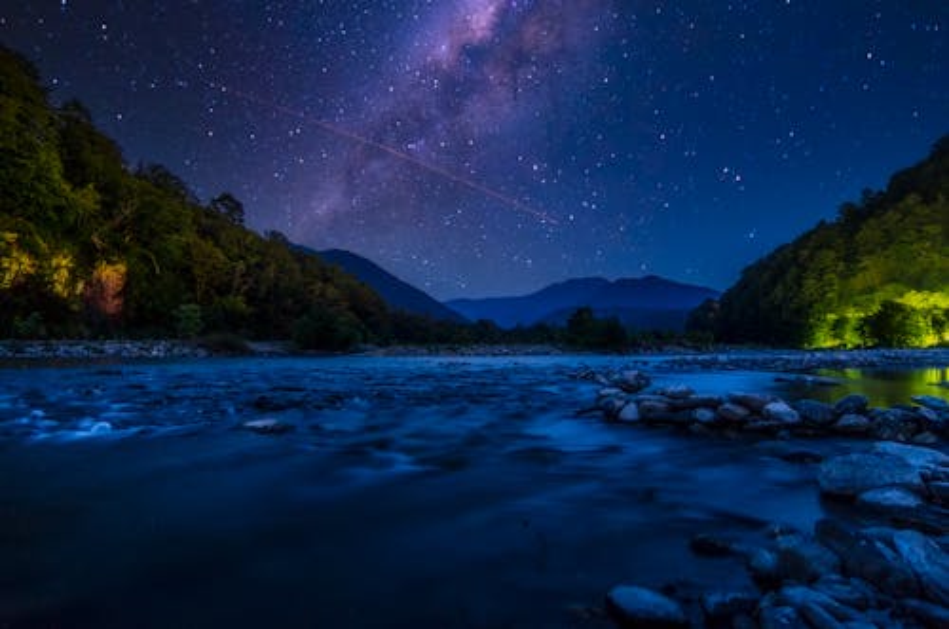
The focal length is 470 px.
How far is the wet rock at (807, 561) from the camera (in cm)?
232.4
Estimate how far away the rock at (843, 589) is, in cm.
206.8
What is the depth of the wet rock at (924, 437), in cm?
579.3
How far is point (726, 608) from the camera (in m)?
2.029
